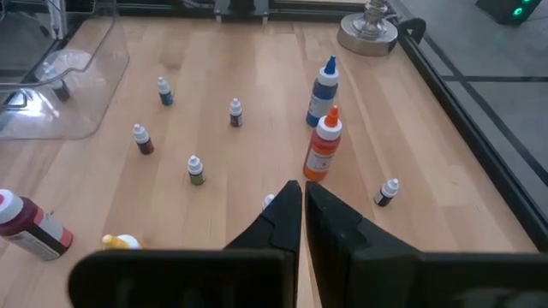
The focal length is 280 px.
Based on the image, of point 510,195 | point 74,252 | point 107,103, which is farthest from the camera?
point 107,103

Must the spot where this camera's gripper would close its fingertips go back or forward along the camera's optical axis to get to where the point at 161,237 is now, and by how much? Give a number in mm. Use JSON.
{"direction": "forward", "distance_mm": 210}

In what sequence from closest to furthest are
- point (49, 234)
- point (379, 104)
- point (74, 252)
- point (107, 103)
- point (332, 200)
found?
point (332, 200), point (49, 234), point (74, 252), point (107, 103), point (379, 104)

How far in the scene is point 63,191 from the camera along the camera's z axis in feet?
1.14

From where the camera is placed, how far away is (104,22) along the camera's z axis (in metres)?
0.61

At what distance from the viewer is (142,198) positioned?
34.9 centimetres

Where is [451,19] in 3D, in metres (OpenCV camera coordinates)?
(1.717, -1.286, 2.664)

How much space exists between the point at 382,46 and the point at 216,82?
35.6 centimetres

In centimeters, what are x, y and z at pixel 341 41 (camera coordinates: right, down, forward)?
(14.9, -24.5, 61.3)

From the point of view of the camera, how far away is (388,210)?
1.183 feet

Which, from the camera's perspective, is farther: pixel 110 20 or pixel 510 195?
pixel 110 20

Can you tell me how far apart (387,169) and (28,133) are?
518 mm

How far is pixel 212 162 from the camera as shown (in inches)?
15.43

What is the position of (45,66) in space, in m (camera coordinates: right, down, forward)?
(-0.412, -0.156, 0.500)

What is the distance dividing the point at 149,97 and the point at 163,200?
0.681ft

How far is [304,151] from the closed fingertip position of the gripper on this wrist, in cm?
30.9

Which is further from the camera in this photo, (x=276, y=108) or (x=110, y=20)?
(x=110, y=20)

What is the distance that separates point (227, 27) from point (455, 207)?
56.5 centimetres

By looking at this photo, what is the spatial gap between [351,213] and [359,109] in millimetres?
435

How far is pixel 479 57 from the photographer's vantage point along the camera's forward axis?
2.24 metres

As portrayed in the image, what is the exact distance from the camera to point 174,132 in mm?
422

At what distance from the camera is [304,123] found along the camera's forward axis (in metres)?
0.45

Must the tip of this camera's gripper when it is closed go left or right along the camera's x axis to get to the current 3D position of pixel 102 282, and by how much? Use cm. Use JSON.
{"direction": "left", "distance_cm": 3.3}

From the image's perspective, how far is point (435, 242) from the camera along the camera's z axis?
33.7 cm

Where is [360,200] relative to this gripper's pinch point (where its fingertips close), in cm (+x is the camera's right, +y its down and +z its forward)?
(10.5, 4.5, 25.9)

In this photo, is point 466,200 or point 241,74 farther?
point 241,74

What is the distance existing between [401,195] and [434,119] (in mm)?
187
